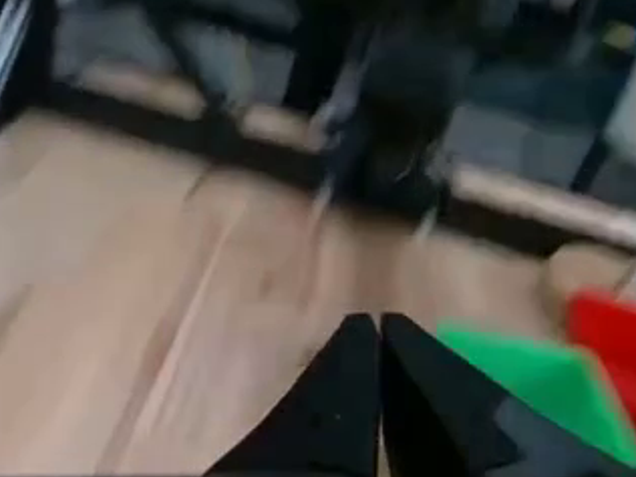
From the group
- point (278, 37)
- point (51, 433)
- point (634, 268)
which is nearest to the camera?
point (51, 433)

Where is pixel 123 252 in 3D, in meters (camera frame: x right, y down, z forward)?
(-0.152, 0.011, 0.507)

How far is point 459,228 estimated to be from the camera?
680 mm

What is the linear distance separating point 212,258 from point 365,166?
199 millimetres

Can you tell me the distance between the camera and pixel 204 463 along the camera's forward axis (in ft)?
1.213

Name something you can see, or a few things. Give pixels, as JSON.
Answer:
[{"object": "green basket", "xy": [538, 393]}]

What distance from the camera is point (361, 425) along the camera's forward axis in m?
0.067

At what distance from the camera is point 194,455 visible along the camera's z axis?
373 mm

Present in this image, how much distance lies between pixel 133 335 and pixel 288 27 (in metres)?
0.676

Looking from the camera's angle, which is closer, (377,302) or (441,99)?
(377,302)

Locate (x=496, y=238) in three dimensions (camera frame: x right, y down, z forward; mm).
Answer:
(186, 0, 680)

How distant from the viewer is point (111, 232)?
1.711ft

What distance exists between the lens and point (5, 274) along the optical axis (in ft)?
1.478

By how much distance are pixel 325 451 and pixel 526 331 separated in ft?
1.770

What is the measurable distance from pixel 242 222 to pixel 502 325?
0.805 ft

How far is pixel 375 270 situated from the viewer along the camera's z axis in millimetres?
581

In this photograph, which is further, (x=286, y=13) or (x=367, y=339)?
(x=286, y=13)

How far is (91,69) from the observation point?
2.420ft
